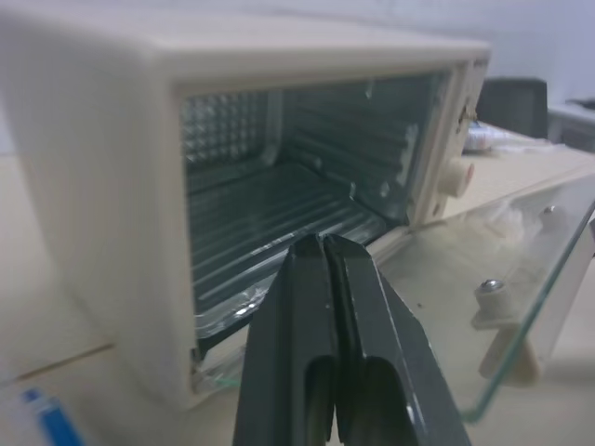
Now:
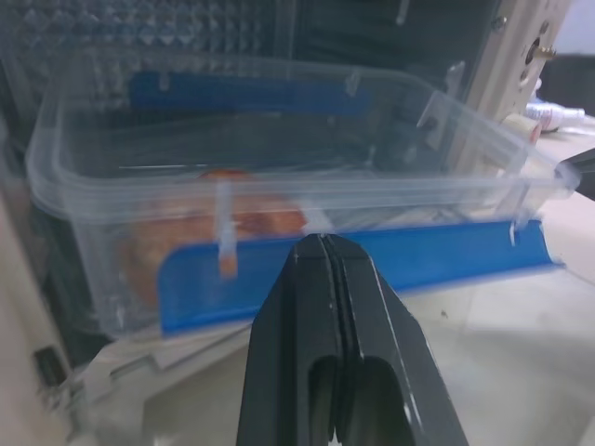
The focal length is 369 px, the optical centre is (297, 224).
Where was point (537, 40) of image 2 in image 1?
[464, 108]
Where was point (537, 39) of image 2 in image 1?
[464, 107]
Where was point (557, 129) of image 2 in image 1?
[490, 148]
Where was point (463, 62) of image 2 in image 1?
[416, 125]
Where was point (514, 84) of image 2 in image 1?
[453, 137]
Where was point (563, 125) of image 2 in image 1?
[495, 145]
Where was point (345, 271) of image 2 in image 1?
on the gripper
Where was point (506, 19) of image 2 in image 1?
[442, 97]
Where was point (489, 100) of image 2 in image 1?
[437, 151]
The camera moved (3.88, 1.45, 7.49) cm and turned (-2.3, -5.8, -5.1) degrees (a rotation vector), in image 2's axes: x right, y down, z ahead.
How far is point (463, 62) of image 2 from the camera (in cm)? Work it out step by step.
In image 1: (416, 125)
Lens distortion: small
With the camera's turn undone = (416, 125) rotated by (2.3, 5.8, 5.1) degrees = (470, 118)
Parallax in y = 118 - 62 = 56 px
Pixels from centre = 118 - 224 = -106 px
Depth = (focal length * move down - pixels from centre * move ahead) / parallax = (369 * 1.45 - (-106) * 7.49) / 56 = (535.05 - (-793.94)) / 56 = 1328.99 / 56 = 23.7 cm
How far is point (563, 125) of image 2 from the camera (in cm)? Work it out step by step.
In image 1: (495, 145)
Lens distortion: small
With the camera's turn undone = (495, 145) rotated by (2.3, 5.8, 5.1) degrees = (556, 145)
Parallax in y = 145 - 125 = 20 px
Pixels from centre = 145 - 224 = -79 px
Depth = (focal length * move down - pixels from centre * move ahead) / parallax = (369 * 1.45 - (-79) * 7.49) / 20 = (535.05 - (-591.71)) / 20 = 1126.76 / 20 = 56.3 cm
